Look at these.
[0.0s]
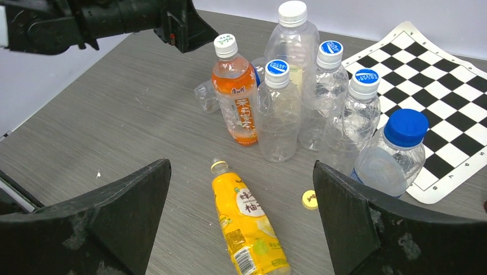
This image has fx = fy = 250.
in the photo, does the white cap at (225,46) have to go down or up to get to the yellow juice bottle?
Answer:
Down
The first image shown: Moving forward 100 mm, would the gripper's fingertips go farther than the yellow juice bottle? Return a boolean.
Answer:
True
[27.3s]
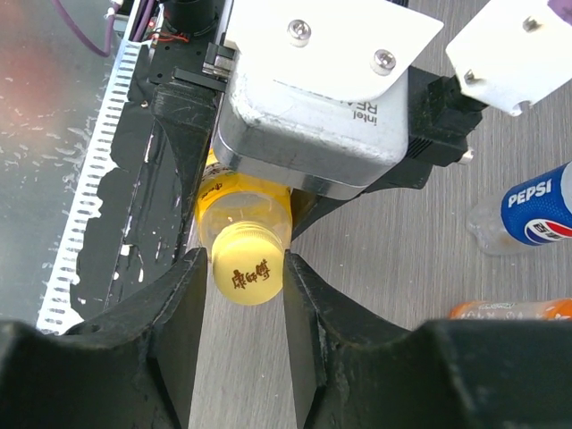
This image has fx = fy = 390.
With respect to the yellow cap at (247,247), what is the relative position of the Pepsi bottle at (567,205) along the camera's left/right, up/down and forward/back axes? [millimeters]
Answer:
Right by 252 mm, up by 21 mm and forward by 153 mm
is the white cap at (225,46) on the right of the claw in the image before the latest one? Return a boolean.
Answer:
False
